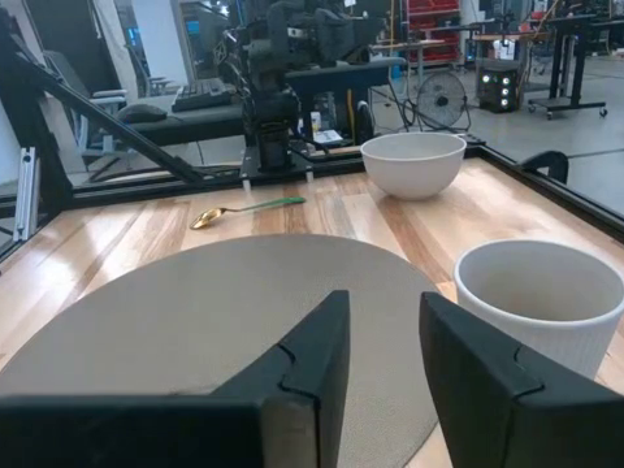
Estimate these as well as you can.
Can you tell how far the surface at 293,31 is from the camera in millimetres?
514
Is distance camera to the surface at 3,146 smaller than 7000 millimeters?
Yes
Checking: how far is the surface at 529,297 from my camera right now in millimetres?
252
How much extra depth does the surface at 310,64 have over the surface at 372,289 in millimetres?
127
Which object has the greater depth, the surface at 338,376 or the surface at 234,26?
surface at 234,26
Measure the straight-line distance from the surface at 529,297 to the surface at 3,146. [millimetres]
4464
